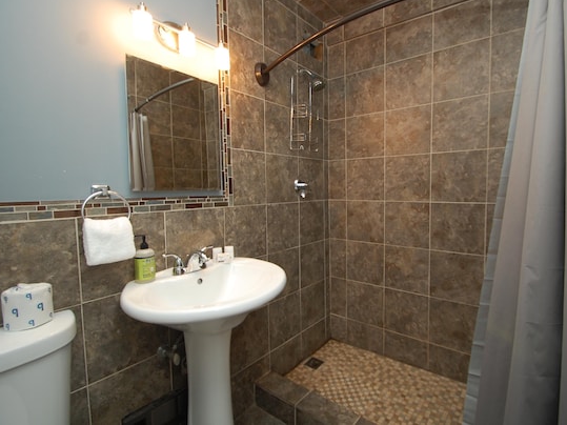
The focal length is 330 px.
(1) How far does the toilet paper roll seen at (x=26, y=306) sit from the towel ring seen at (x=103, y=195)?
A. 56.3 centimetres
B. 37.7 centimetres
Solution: B
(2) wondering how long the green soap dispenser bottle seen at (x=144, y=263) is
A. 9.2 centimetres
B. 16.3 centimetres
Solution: B
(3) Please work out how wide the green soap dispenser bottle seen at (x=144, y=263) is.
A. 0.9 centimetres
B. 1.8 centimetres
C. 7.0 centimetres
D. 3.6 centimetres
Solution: C
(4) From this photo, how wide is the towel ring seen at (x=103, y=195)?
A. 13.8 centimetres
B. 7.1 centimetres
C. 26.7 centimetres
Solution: A
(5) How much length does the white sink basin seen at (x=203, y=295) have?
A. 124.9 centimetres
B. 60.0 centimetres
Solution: B
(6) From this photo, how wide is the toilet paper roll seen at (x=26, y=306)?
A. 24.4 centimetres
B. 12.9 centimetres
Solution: B
